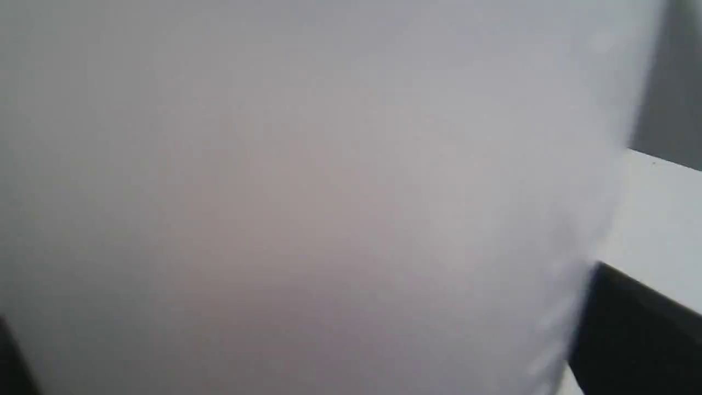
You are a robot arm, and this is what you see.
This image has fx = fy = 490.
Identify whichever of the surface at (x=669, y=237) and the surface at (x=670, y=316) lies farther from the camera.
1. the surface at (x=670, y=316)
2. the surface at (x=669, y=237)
2

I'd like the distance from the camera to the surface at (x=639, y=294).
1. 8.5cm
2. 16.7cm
1

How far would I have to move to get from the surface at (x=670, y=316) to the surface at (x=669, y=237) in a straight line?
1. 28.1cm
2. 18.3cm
2

